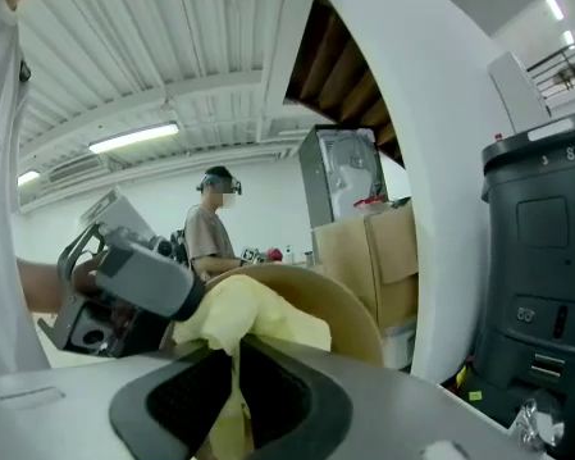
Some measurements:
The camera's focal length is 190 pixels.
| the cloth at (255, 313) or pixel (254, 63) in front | The cloth at (255, 313) |
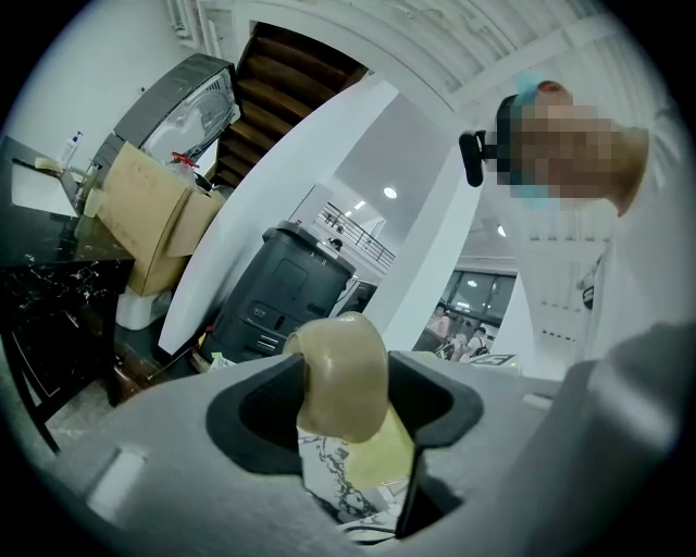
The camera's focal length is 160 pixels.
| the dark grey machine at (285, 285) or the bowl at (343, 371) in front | The bowl |
